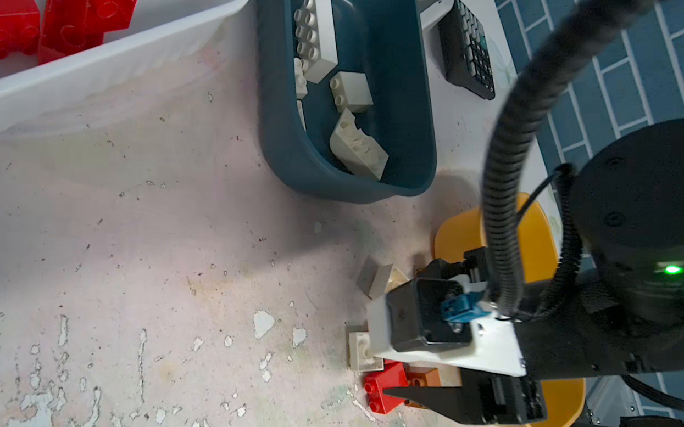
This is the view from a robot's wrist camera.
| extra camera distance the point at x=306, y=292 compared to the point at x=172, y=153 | 5.0 cm |
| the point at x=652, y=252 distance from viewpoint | 14.5 cm |
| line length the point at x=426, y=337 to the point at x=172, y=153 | 20.9 cm |
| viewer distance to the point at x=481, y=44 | 64.3 cm |
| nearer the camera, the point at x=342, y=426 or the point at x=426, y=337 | The point at x=426, y=337 |
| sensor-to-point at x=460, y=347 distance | 19.8 cm |
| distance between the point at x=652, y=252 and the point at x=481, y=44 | 56.6 cm |
